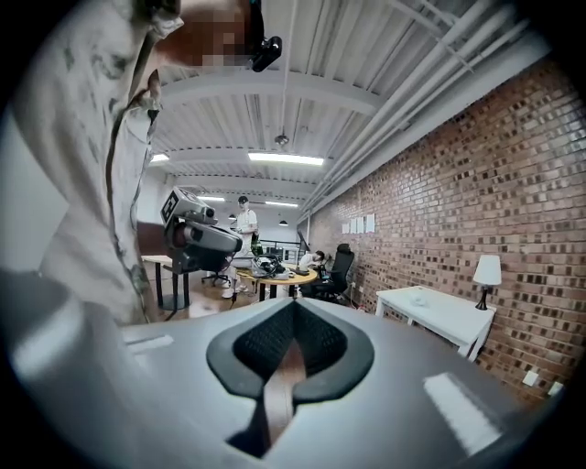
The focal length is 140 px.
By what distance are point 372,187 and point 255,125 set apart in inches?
87.42

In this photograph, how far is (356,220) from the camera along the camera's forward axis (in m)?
2.511

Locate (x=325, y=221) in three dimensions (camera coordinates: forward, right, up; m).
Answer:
(4.446, 0.963, 0.296)

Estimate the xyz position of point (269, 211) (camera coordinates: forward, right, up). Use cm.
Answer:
(510.1, -99.5, 72.1)

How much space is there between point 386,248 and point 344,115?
77.77 inches

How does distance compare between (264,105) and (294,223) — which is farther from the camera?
(294,223)

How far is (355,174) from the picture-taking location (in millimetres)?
2652

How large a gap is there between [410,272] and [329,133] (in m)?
2.366

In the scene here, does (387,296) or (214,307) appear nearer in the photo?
(387,296)

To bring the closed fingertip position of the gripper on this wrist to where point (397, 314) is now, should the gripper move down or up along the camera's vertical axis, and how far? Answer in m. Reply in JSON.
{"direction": "down", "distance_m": 0.936}

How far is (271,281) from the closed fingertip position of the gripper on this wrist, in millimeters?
1217

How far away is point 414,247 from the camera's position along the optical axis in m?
1.210

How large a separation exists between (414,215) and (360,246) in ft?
3.827

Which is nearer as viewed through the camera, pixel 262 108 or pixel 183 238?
pixel 183 238

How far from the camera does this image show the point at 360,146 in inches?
75.45

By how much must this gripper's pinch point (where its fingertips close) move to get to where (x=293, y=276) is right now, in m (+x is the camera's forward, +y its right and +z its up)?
(1.353, -0.022, -0.449)

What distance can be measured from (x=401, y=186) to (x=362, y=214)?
94.8cm

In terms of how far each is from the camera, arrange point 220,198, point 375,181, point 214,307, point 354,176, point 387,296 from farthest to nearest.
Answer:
point 220,198
point 354,176
point 375,181
point 214,307
point 387,296

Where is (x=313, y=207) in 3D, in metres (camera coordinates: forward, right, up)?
(5.305, 0.683, 0.890)

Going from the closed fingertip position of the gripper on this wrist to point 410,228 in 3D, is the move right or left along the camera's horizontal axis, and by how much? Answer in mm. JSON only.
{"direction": "right", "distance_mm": 1290}

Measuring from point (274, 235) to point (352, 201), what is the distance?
3.326 meters

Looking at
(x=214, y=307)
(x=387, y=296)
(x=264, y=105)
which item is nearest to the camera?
(x=387, y=296)

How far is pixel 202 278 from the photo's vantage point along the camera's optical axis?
269.6 centimetres

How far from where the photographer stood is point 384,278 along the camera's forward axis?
5.275ft

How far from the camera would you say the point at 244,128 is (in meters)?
2.022

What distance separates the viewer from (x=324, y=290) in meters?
2.059

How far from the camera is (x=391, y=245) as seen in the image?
156.5cm
